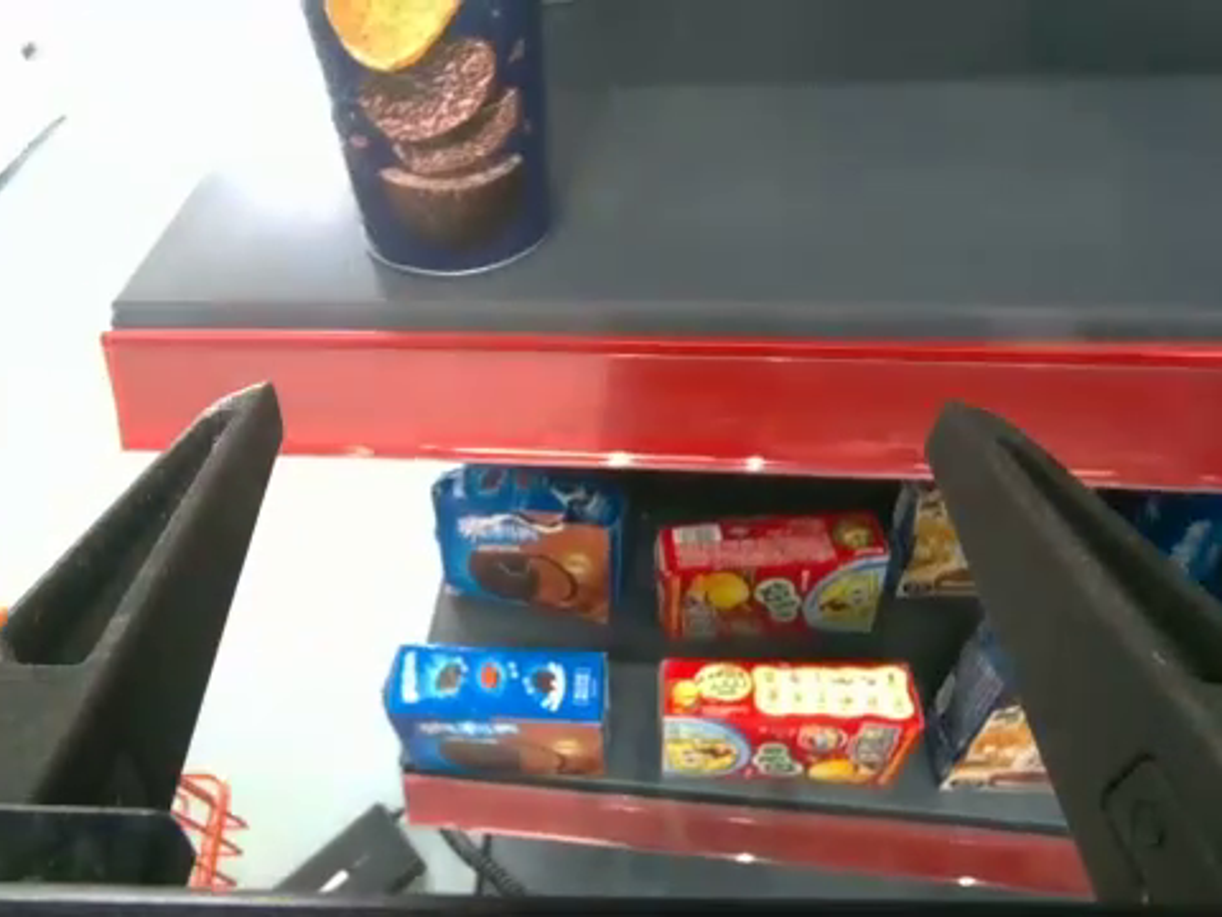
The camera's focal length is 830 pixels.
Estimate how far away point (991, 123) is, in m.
0.289
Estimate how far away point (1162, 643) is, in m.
0.083
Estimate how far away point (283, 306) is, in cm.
25.1
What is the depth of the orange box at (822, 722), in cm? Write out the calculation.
Physical size ≈ 13.9 cm
Endpoints: (662, 719), (919, 724)
Apparent size = √((919 - 662)² + (724 - 719)²) = 257 px
Depth = focal length × physical size / apparent size = 830 × 13.9 / 257 = 44.9 cm
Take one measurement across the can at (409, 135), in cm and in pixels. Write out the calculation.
Physical size ≈ 5.7 cm
Endpoints: (338, 139), (542, 129)
Apparent size = √((542 - 338)² + (139 - 129)²) = 204 px
